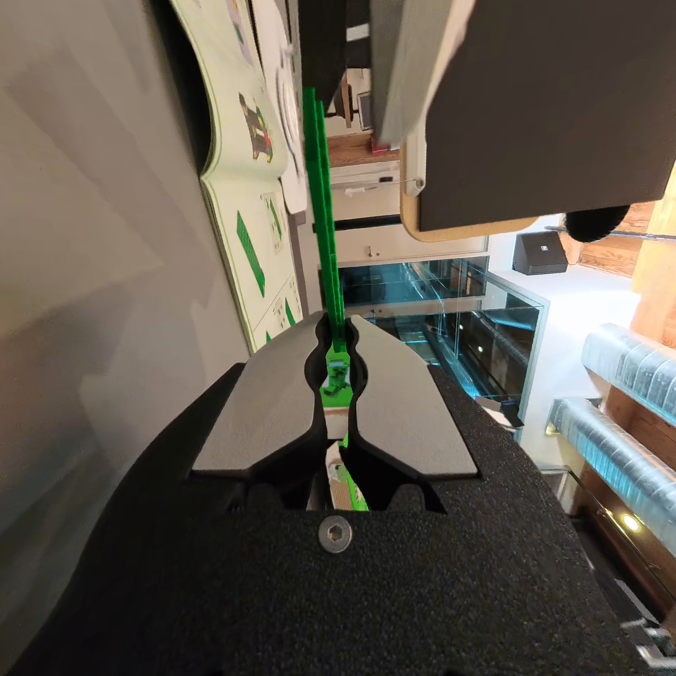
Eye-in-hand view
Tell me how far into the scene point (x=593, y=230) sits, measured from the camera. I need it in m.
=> Maybe 1.38 meters.
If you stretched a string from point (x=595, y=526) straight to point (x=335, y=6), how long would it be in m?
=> I'd say 5.04 meters.
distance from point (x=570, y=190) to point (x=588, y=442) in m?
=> About 3.19 meters apart.
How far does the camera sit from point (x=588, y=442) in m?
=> 2.63 meters from the camera.
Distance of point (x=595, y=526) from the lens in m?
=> Maybe 3.35 meters.
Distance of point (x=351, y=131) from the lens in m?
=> The camera is 2.89 meters from point (x=351, y=131).
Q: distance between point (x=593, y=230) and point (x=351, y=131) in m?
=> About 2.46 meters, straight-line.
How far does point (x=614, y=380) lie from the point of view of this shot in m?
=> The depth is 2.39 meters.
